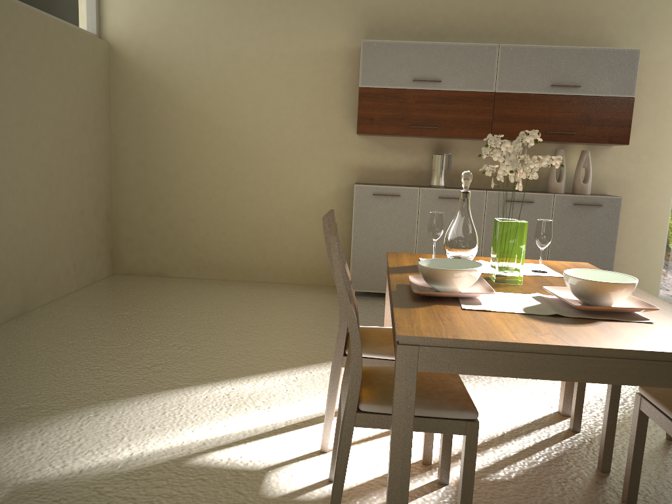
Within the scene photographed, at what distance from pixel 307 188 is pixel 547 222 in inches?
129

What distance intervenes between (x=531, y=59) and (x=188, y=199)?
11.0ft

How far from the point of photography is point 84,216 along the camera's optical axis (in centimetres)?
514

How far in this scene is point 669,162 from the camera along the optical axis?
526 centimetres

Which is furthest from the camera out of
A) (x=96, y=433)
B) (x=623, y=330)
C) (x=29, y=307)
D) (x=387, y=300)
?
(x=29, y=307)

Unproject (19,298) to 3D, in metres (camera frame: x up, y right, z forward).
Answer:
(-0.34, -2.31, 4.24)

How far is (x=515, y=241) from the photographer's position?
2.27 meters

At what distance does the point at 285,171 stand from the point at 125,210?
1.63 meters

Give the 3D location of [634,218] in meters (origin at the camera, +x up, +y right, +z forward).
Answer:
(0.31, 2.75, 5.36)

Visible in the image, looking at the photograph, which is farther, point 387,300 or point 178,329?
point 178,329

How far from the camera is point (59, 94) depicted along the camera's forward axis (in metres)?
4.62

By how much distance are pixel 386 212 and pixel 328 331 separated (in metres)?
1.41

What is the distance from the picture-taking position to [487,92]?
495 cm

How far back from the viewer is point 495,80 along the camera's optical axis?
16.2 ft

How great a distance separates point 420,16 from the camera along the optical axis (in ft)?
17.1

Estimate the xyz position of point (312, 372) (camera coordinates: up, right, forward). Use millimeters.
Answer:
(-707, -137, 3419)

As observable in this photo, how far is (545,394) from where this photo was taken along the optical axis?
3.24 metres

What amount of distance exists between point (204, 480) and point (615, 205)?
4.23m

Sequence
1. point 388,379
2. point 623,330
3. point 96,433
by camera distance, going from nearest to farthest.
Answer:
point 623,330 < point 388,379 < point 96,433

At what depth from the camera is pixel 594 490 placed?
2303 millimetres

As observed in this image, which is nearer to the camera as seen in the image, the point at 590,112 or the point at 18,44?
the point at 18,44

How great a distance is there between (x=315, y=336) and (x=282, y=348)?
35 cm

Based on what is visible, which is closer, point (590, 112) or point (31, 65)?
point (31, 65)
